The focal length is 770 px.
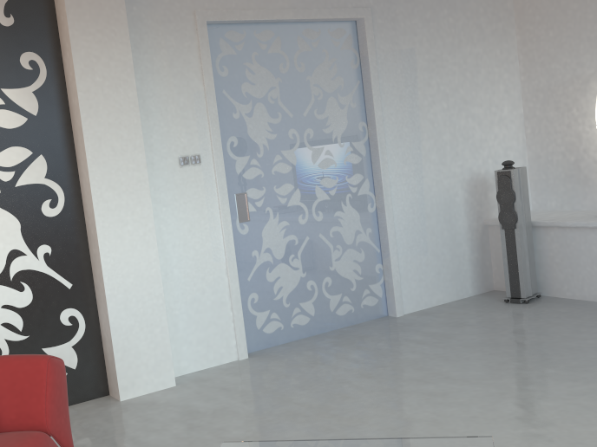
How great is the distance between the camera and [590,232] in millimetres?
6225

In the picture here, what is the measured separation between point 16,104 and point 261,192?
6.36ft

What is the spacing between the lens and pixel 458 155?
687cm

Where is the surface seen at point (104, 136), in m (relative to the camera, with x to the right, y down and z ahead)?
(-1.24, -0.56, 4.86)

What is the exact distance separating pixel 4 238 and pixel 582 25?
4997 mm

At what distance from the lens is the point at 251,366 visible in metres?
5.46

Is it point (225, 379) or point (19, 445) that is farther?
point (225, 379)

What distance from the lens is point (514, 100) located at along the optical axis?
23.8 feet

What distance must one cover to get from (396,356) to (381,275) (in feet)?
4.24

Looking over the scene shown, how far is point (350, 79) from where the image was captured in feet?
20.7

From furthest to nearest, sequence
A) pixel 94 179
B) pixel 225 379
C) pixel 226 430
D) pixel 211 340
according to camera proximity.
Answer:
pixel 211 340, pixel 225 379, pixel 94 179, pixel 226 430

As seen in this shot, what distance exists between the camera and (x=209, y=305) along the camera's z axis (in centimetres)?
552

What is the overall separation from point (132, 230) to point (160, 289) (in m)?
0.45

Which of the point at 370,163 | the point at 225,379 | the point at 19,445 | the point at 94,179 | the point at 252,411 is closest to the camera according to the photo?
the point at 19,445

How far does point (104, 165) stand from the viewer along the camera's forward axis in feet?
15.9

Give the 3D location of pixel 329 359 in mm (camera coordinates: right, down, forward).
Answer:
(213, 955, 5408)

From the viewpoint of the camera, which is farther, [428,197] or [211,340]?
[428,197]

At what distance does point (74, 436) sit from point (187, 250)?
1.56 metres

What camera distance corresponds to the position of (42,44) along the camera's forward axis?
190 inches

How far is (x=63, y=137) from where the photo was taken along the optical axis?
491 cm

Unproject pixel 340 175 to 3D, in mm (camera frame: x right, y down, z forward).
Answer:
(338, -390, 6268)

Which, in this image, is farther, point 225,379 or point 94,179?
point 225,379

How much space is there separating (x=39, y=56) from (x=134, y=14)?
2.43 feet
